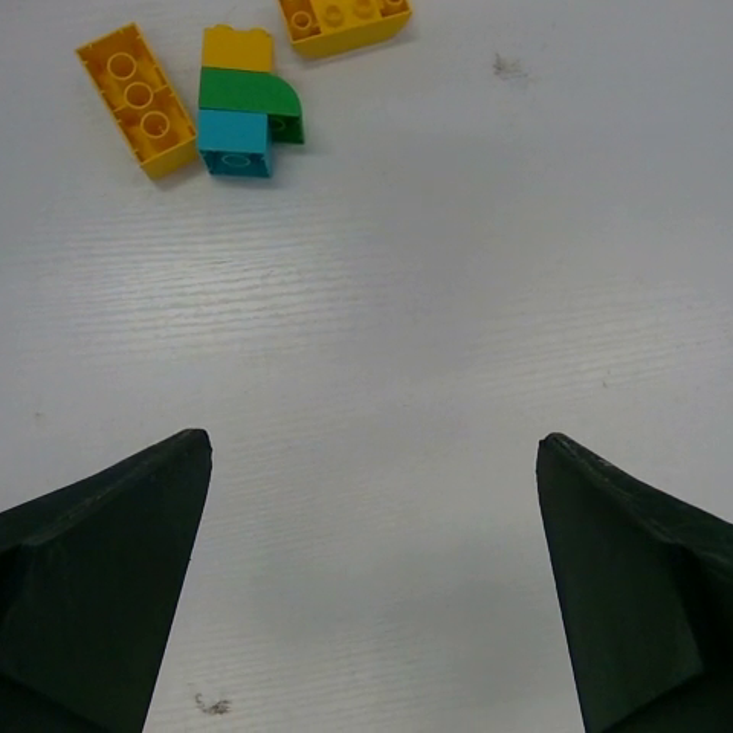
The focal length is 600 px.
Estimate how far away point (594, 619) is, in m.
0.11
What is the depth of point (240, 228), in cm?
29.9
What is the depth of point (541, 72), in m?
0.32
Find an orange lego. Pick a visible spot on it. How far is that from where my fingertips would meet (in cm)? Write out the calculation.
Where the fingertips would meet: at (368, 443), depth ≈ 14.9 cm
Orange lego: at (147, 110), depth ≈ 27.8 cm
Ahead = object depth - fingertip depth = 27.8 - 14.9 = 12.9 cm
Right of the fingertips ≈ -10.9 cm
Down from the fingertips ≈ -14.1 cm
Straight-line distance = sqrt(ahead^2 + right^2 + down^2) = sqrt(12.9^2 + (-10.9)^2 + (-14.1)^2) = 22.0 cm
